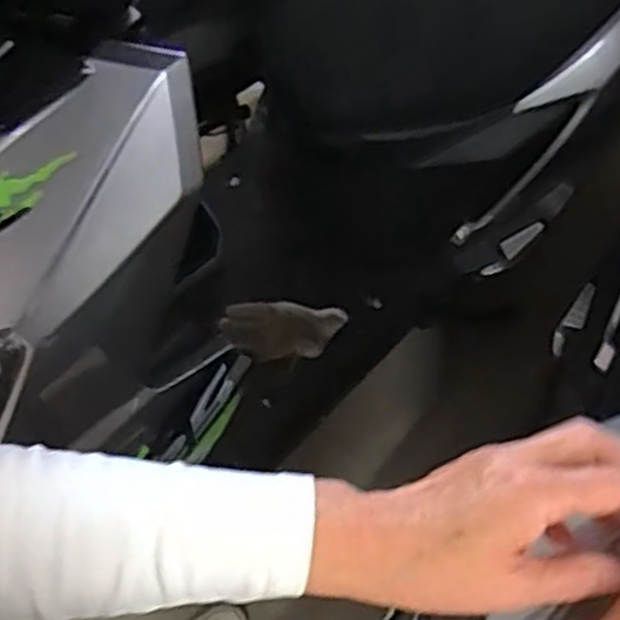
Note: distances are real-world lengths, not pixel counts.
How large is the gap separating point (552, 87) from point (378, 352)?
0.409m

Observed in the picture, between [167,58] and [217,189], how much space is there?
30.56 inches

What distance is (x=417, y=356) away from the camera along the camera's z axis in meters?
1.475

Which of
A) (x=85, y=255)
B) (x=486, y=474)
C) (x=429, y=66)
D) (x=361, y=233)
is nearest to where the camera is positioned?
(x=486, y=474)

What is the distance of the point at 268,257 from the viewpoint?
1.232 metres

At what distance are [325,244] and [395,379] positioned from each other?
1.277 ft

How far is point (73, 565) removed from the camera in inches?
12.67

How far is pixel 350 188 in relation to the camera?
113.1cm

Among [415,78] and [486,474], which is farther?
[415,78]

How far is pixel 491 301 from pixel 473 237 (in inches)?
10.71

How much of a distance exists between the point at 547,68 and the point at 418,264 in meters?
0.314

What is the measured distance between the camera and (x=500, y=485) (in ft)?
1.080

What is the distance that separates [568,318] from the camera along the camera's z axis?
1107 millimetres

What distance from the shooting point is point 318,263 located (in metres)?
1.227

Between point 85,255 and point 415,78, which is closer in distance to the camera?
point 85,255

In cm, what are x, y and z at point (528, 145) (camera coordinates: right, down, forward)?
(29.2, -21.3, 108.5)

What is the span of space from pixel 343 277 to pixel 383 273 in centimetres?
6.3

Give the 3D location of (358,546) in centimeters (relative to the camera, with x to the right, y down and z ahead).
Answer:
(2.1, 10.4, 32.4)

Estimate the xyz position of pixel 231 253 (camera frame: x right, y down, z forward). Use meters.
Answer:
(-0.126, -0.085, 1.254)

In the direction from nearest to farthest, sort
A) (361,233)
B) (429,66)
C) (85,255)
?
1. (85,255)
2. (429,66)
3. (361,233)

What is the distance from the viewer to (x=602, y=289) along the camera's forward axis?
1.086 metres

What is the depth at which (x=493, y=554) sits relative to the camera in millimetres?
318
